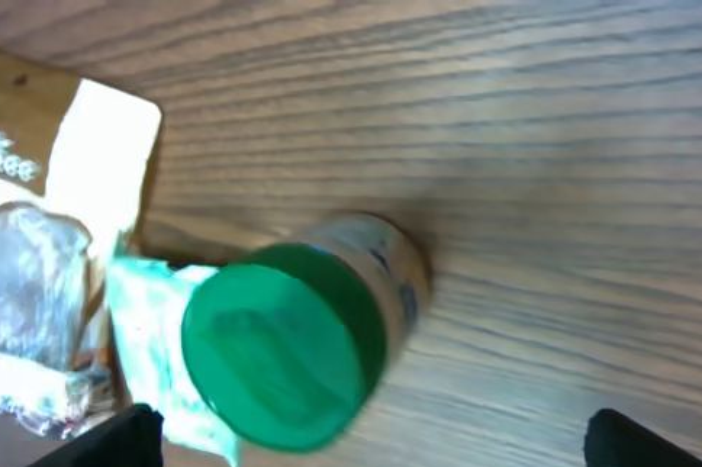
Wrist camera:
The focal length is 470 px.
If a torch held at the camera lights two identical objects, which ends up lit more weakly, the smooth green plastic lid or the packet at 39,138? The packet.
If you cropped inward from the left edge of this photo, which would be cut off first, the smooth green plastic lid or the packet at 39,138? The packet.
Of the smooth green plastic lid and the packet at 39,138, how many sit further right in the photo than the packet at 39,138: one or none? One.
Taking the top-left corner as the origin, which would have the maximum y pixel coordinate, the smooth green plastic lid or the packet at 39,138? The smooth green plastic lid.
